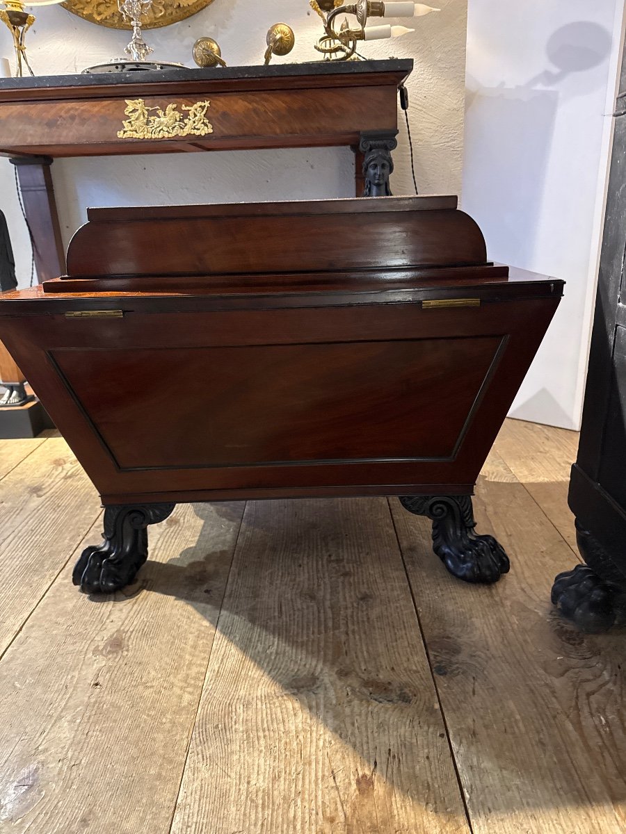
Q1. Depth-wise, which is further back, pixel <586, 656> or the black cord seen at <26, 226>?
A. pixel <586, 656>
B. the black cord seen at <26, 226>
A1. B.

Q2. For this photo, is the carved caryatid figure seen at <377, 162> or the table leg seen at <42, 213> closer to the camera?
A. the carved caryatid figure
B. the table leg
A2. A.

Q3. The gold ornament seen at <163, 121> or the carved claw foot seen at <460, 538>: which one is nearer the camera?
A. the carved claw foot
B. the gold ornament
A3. A.

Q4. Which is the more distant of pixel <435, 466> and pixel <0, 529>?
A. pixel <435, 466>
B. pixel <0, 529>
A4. B.

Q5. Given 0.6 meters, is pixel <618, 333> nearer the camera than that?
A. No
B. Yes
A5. A.

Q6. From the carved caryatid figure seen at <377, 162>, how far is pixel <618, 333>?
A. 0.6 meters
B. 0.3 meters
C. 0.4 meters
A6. A.

